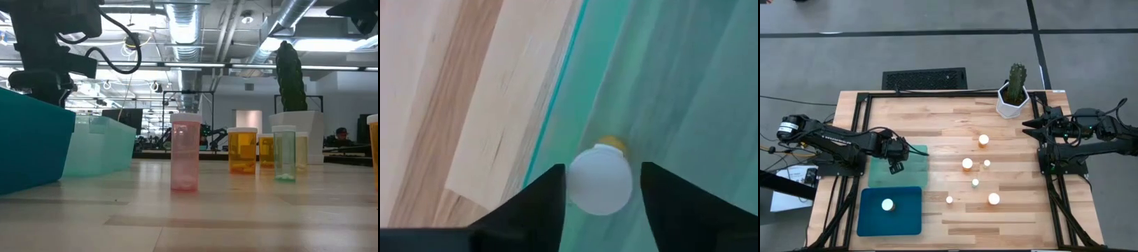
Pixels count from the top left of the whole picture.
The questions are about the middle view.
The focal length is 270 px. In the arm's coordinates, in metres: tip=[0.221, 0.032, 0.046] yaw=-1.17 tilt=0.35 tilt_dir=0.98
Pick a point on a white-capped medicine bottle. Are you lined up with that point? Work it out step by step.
White-capped medicine bottle: pixel (599, 177)
Where the gripper would land: (602, 173)
Error right in the image ≈ -0.001 m
Error up in the image ≈ -0.002 m
Image right, in the arm's axes = (cos(yaw), sin(yaw)) = (cos(-1.17), sin(-1.17)) = (0.390, -0.921)
Image up, in the arm's axes = (-sin(yaw), cos(yaw)) = (0.921, 0.390)
Move = error right × image right + error up × image up = -0.001 × (0.390, -0.921) + (-0.002) × (0.921, 0.390) = (-0.002, 0.000) m
Goal = tip + move = (0.221, 0.032) + (-0.002, 0.000) = (0.219, 0.032) m
Length of the move = √((-0.002)² + 0.000²) = 0.002 m
Lined up (within 0.02 m)? 0.002 < 0.02, so yes
